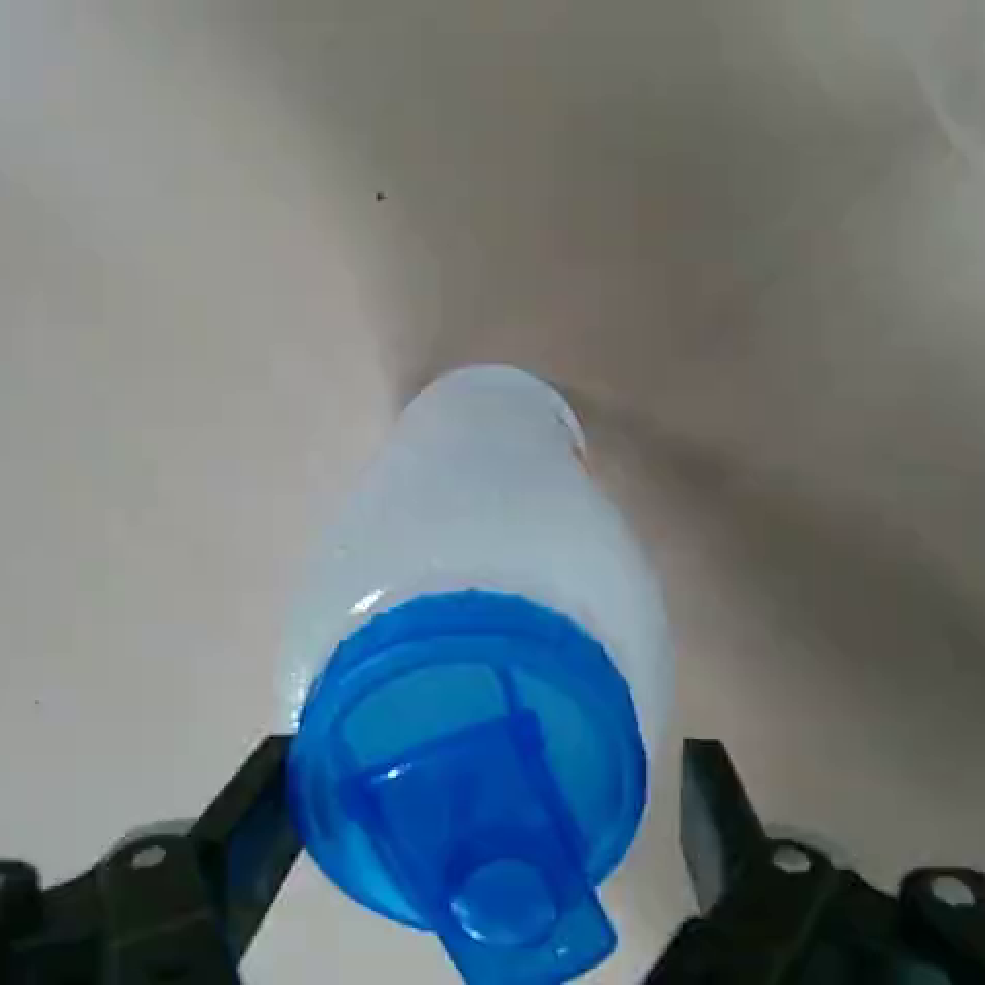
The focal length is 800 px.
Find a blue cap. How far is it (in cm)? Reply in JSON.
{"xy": [468, 754], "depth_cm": 12.5}
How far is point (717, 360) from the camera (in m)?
0.359
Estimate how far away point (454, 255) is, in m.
0.343
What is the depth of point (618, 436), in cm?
36.7
